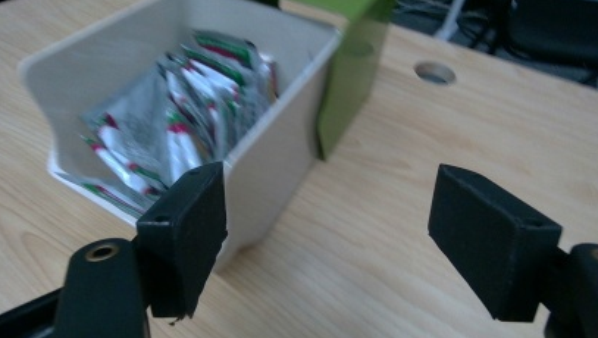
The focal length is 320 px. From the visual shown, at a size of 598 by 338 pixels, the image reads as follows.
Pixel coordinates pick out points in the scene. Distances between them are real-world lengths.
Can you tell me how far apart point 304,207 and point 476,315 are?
13.7 cm

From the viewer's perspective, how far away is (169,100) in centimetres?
21.7

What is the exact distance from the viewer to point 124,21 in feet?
0.67

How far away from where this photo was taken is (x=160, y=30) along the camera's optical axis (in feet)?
0.76

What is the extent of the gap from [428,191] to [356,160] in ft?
0.22

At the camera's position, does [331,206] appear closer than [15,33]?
Yes

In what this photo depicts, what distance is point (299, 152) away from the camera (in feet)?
0.74

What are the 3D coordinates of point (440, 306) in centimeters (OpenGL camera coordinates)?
(9.3, -9.1, -21.1)

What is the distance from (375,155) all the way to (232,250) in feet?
0.55

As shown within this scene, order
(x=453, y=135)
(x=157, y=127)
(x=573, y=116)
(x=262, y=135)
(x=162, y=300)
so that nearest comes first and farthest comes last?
(x=162, y=300) < (x=262, y=135) < (x=157, y=127) < (x=453, y=135) < (x=573, y=116)

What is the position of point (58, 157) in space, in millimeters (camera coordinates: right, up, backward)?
(-150, 7, -196)

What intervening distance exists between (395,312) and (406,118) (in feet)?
0.65

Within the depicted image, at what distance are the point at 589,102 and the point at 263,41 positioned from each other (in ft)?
1.27

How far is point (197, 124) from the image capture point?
0.21 meters

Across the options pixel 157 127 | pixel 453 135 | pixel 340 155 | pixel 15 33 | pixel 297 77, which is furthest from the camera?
pixel 15 33

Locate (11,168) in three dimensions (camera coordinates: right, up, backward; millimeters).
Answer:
(-239, 1, -261)

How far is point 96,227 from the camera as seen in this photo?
232mm

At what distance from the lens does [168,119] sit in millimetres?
209

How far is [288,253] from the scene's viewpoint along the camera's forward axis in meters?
0.23

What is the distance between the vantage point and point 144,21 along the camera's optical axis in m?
0.22

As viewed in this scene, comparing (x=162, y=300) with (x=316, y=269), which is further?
(x=316, y=269)

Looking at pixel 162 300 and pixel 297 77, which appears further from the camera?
pixel 297 77

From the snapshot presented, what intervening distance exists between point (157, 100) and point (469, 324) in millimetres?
256
